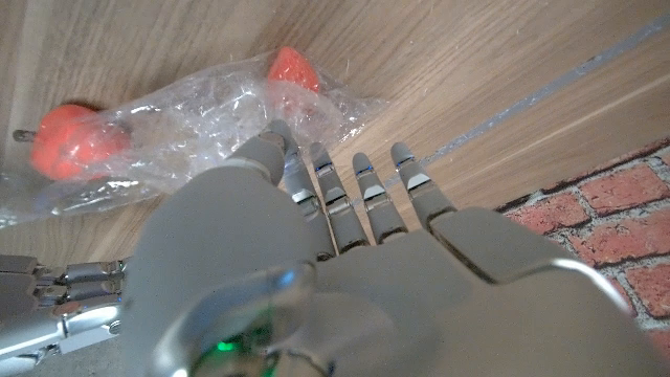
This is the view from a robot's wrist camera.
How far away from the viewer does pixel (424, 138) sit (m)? About 0.290 meters.
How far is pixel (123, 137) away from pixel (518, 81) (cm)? About 36.5 centimeters.
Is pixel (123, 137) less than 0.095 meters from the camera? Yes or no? No.
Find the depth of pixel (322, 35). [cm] About 18.3 centimeters.
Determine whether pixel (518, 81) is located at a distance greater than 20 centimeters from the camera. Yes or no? Yes.
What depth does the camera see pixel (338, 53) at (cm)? About 19.5 centimeters.
